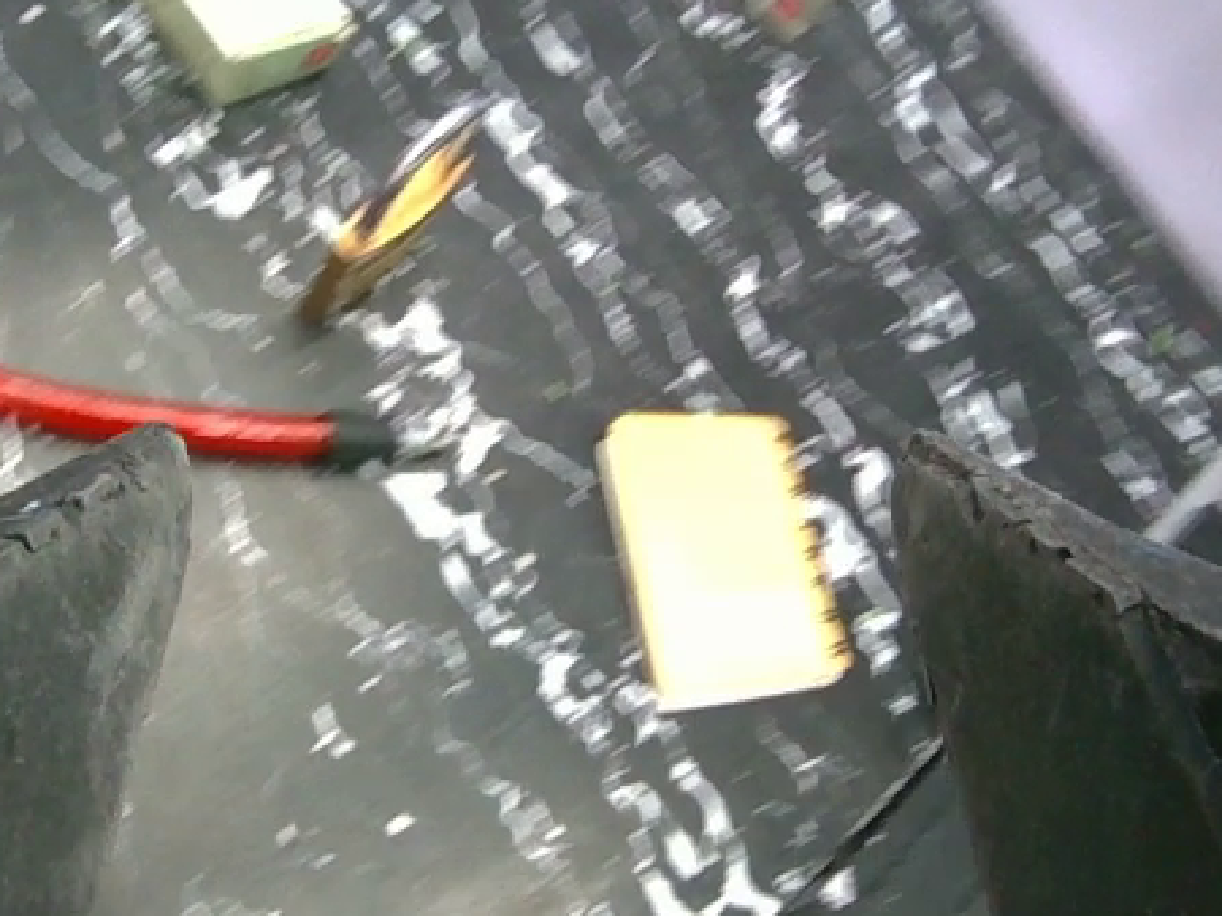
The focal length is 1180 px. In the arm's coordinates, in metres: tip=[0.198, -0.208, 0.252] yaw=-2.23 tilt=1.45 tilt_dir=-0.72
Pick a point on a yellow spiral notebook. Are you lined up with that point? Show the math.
Yellow spiral notebook: at (700, 481)
Going straight down, the gripper lands at: (182, 778)
Error right in the picture ≈ 0.174 m
Error up in the picture ≈ 0.123 m
Picture right, in the arm's axes = (cos(yaw), sin(yaw)) = (cos(-2.23), sin(-2.23)) = (-0.612, -0.790)
Picture up, in the arm's axes = (-sin(yaw), cos(yaw)) = (0.790, -0.612)
Move = error right · picture right + error up · picture up = 0.174 · (-0.612, -0.790) + 0.123 · (0.790, -0.612) = (-0.009, -0.213) m
Target = tip + move = (0.198, -0.208) + (-0.009, -0.213) = (0.189, -0.421) m
Distance to move = √((-0.009)² + (-0.213)²) = 0.213 m
Lined up (within 0.02 m)? 0.213 ≥ 0.02, so no
